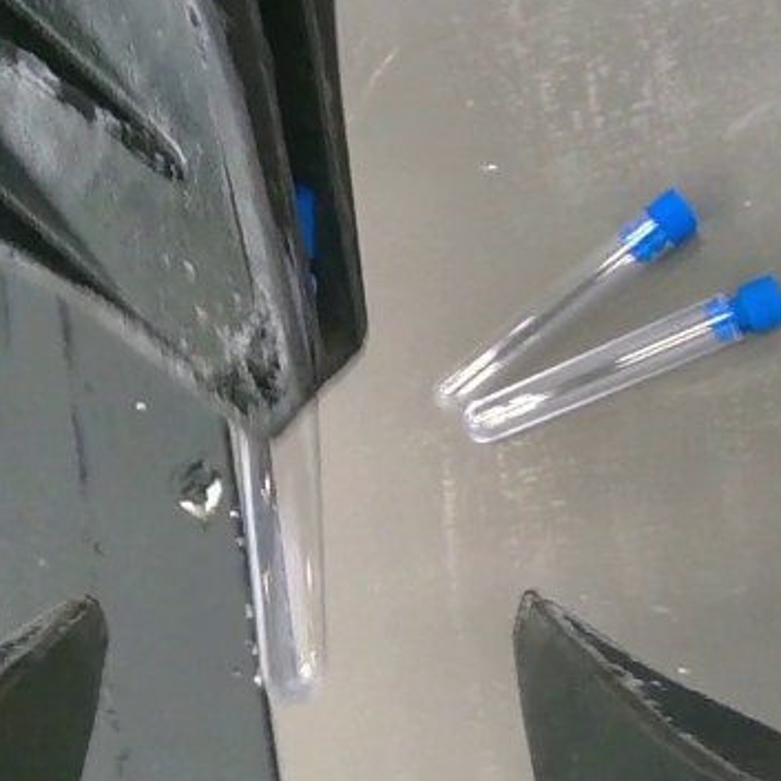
With respect to the blue-capped test tube at <664, 226>, the fingertips show up on the left side of the frame.
To avoid the blue cap at <762, 308>, the gripper should sidestep left.
